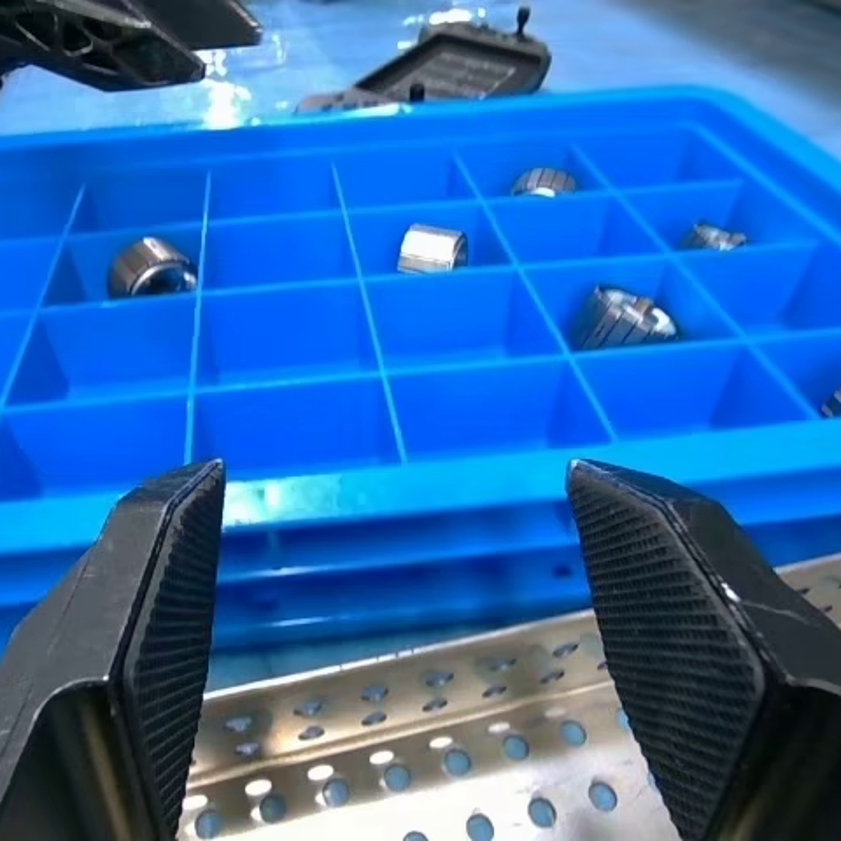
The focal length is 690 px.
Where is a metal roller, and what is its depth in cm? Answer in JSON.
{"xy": [617, 316], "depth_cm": 20.9}
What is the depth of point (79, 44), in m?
0.162
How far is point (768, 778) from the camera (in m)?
0.061
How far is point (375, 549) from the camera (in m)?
0.153
